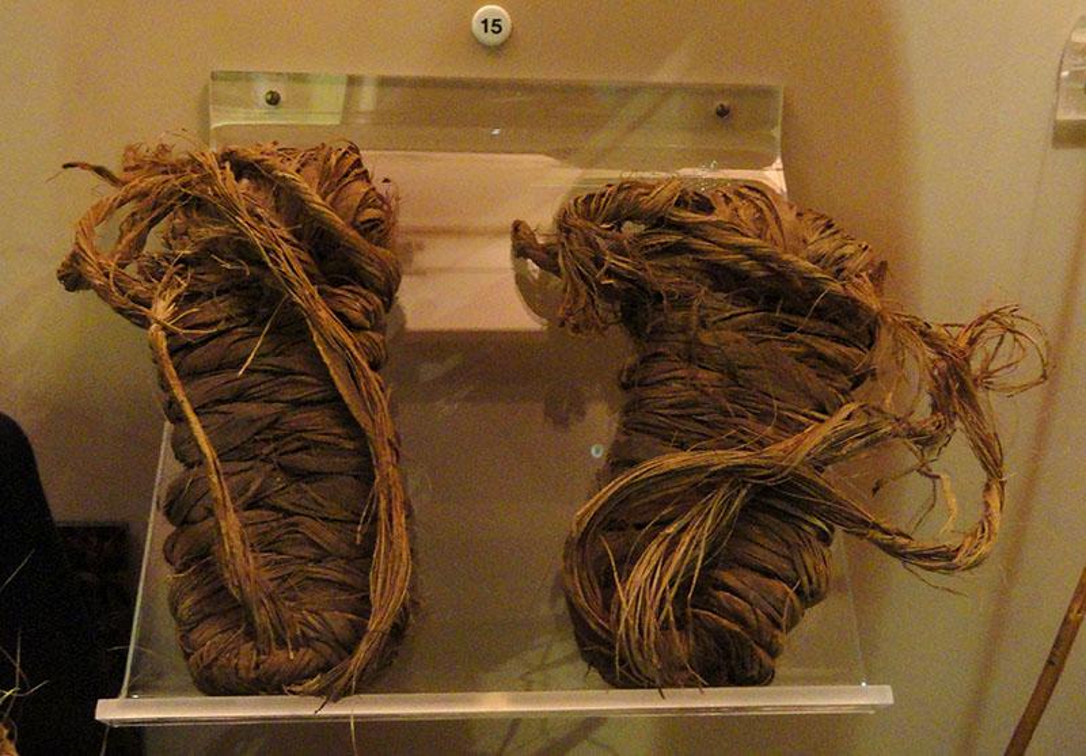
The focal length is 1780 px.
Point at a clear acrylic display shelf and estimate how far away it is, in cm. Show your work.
Position in the image: (494, 392)
Edges: (478, 713), (511, 83)
Apparent size = sqrt((511 - 478)^2 + (713 - 83)^2) = 631 px
Real size ≈ 28.2 cm
Distance from the camera = focal length * real size / apparent size = 1780 * 28.2 / 631 = 79.5 cm
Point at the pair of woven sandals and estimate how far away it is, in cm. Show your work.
Position in the image: (671, 470)
Edges: (67, 287), (997, 443)
Apparent size = sqrt((997 - 67)^2 + (443 - 287)^2) = 943 px
Real size ≈ 36.7 cm
Distance from the camera = focal length * real size / apparent size = 1780 * 36.7 / 943 = 69.3 cm
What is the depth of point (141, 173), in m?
0.716
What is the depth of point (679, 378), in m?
0.705
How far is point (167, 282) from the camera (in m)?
0.694
